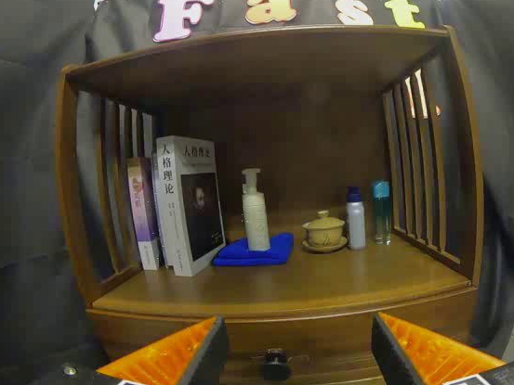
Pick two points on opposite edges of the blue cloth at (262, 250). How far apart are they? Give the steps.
Real size ~ 14.8 cm
Opposite edges: (214, 258), (292, 246)
Apparent size = sqrt((292 - 214)**2 + (258 - 246)**2) = 79 px
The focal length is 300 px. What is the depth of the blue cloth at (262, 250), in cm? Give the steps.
Distance from the camera = focal length * real size / apparent size = 300 * 14.8 / 79 = 56.2 cm
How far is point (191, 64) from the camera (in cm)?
37.7
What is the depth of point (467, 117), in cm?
30.8
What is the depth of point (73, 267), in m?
0.325
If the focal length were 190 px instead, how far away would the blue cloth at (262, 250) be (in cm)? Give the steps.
Distance from the camera = focal length * real size / apparent size = 190 * 14.8 / 79 = 35.6 cm
